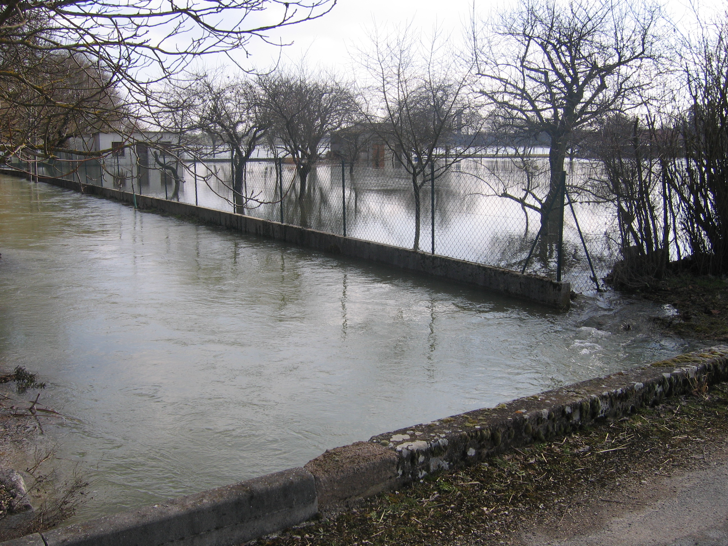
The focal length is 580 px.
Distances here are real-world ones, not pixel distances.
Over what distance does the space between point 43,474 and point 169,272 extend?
6276 millimetres

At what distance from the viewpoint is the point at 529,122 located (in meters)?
13.1

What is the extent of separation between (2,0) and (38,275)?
7.36 m

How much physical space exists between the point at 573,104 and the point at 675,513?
11324mm

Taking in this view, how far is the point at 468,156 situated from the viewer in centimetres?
1238

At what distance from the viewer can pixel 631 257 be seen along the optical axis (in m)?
8.13

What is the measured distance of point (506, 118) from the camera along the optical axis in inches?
520

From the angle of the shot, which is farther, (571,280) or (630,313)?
(571,280)

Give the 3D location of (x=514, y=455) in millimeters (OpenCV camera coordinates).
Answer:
(838, 1014, 3219)

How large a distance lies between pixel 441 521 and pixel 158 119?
4097 millimetres

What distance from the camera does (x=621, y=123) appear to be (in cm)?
984

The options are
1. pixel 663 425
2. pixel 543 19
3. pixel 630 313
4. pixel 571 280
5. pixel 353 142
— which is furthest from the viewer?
pixel 353 142

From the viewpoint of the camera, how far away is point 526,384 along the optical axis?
4922mm

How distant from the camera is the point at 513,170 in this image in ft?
45.1

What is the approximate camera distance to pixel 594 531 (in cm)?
260

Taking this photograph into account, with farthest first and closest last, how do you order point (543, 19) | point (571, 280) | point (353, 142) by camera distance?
point (353, 142)
point (543, 19)
point (571, 280)

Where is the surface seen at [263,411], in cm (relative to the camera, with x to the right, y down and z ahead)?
(-76, 104, 439)

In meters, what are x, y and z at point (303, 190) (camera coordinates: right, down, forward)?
(-2.41, -3.31, 23.19)

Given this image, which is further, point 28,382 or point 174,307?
point 174,307

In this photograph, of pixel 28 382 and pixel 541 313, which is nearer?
pixel 28 382

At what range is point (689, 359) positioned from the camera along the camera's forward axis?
13.8 feet

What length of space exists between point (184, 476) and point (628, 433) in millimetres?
2686

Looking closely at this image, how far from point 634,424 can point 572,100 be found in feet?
34.2
